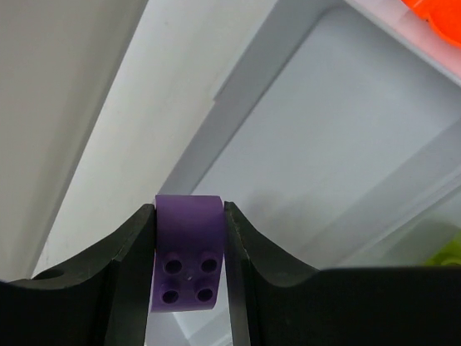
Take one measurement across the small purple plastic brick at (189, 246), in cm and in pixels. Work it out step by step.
True size ≈ 5.0 cm
Opposite edges: (187, 310), (191, 197)
Size in pixels = sqrt((191 - 187)^2 + (310 - 197)^2) = 113 px
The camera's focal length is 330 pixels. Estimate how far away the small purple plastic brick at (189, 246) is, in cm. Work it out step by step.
Depth = focal length * true size / size in pixels = 330 * 5.0 / 113 = 14.6 cm
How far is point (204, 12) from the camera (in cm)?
22.7
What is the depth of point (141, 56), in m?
0.28
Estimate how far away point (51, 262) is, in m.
0.49
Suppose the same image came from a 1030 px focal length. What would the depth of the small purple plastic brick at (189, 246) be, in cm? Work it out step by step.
Depth = focal length * true size / size in pixels = 1030 * 5.0 / 113 = 45.6 cm
